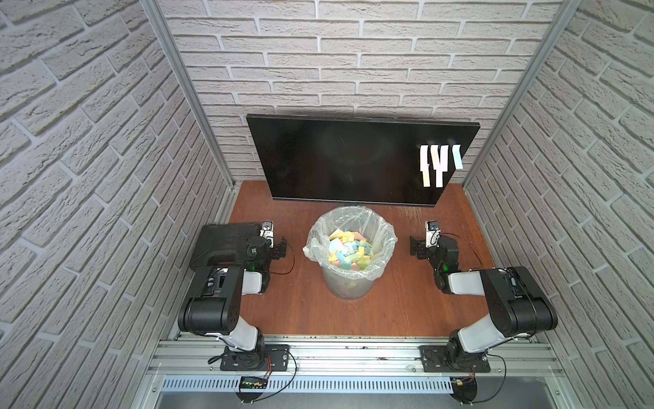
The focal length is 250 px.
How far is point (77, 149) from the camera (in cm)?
51.2
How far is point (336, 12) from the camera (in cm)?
72.7
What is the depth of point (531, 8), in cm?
72.2
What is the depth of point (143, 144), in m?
0.696
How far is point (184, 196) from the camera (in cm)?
89.0
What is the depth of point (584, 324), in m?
0.672
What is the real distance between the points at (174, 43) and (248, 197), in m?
0.622
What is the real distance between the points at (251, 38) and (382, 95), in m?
0.477
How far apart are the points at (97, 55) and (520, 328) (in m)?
1.043
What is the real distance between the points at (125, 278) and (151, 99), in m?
0.510
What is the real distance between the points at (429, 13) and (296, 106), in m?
0.520
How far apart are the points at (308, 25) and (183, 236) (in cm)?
81.8
